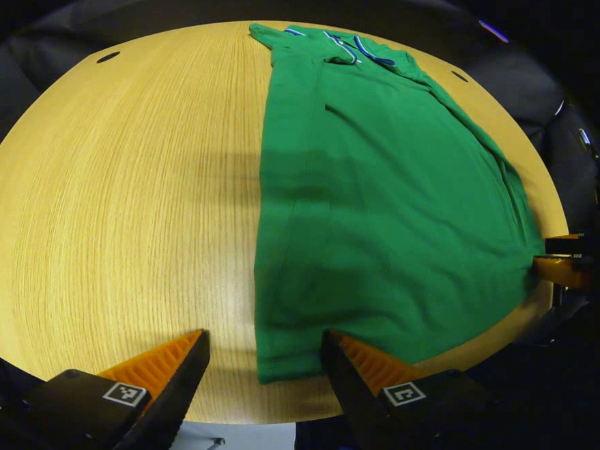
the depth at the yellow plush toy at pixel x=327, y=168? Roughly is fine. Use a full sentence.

I don't see a yellow plush toy.

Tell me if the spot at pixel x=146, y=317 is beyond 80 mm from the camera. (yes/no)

yes

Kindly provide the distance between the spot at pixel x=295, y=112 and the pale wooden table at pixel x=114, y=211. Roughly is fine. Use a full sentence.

The actual distance between the spot at pixel x=295, y=112 and the pale wooden table at pixel x=114, y=211 is close to 168 mm.

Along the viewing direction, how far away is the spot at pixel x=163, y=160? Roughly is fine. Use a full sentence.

The z-distance from the camera to the spot at pixel x=163, y=160 is 130 mm.

